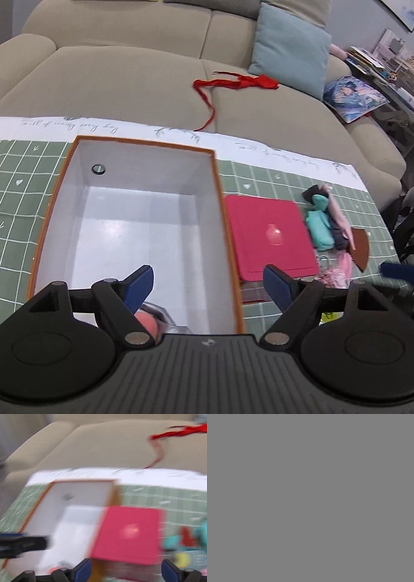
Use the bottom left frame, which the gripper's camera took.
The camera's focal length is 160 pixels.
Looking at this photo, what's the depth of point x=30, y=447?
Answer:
102.2 cm, roughly.
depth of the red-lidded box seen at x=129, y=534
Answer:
The camera is 27.8 cm from the red-lidded box seen at x=129, y=534.
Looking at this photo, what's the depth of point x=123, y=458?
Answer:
70.9 cm or so.
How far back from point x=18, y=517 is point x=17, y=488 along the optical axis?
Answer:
Just about 38.7 cm.
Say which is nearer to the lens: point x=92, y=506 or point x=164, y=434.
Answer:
The closer one is point x=92, y=506.
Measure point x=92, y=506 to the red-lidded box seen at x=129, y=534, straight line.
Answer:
About 24.9 cm.
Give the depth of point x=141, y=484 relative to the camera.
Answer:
Approximately 54.3 cm.
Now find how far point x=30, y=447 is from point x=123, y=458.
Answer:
About 70.8 cm, straight-line.
